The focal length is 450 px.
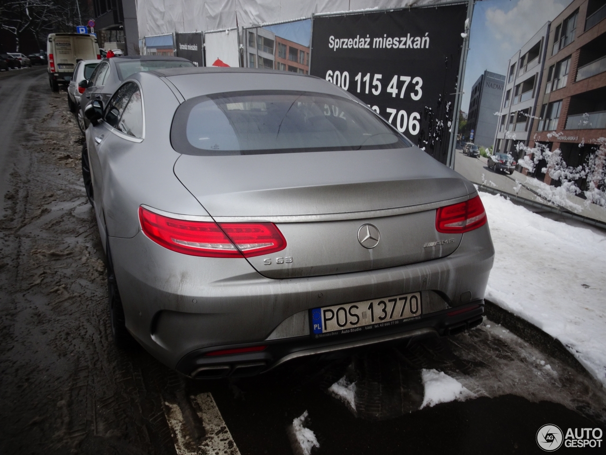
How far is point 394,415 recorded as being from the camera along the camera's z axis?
2107mm

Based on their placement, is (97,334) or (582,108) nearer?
(97,334)

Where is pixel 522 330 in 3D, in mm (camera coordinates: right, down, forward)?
(1377, 645, 2820)

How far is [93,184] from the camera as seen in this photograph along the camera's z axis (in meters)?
3.45

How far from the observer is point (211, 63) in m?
12.9

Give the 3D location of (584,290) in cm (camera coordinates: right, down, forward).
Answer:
(204, 45, 327)

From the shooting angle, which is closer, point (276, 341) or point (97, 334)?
point (276, 341)

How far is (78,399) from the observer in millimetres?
2158

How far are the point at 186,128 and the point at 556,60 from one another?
389 cm

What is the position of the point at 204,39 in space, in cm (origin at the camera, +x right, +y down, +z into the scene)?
(-284, -544, 1302)

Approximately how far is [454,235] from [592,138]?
3.03 meters

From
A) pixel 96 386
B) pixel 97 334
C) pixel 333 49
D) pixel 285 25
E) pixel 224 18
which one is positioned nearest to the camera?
pixel 96 386

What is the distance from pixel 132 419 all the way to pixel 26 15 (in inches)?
2709

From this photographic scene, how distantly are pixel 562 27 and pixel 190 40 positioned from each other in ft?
39.7

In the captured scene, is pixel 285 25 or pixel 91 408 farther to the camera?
pixel 285 25

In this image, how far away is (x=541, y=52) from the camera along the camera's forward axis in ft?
14.8

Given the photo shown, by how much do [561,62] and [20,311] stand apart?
503 centimetres

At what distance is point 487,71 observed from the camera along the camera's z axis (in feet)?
16.2

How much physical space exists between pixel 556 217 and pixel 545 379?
2757mm

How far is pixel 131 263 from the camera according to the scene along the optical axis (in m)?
1.93

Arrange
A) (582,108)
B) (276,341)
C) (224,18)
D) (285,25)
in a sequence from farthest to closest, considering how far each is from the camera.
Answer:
(224,18) > (285,25) > (582,108) > (276,341)

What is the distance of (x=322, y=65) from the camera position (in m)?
7.39

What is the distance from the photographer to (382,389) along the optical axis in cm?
229
